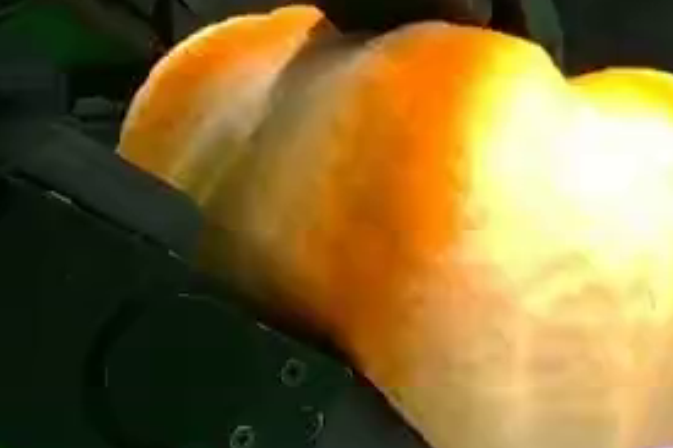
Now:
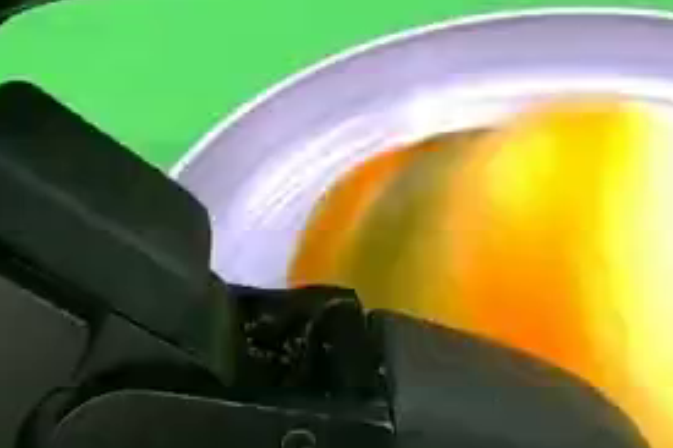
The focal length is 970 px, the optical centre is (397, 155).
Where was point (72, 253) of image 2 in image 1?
on the gripper
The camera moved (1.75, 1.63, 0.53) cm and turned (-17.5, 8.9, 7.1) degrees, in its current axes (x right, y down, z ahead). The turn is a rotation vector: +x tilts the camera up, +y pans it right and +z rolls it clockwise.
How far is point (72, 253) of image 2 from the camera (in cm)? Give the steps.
Match in image 1: it moves with the camera, so can't triangulate
Estimated depth ~ 9.0 cm
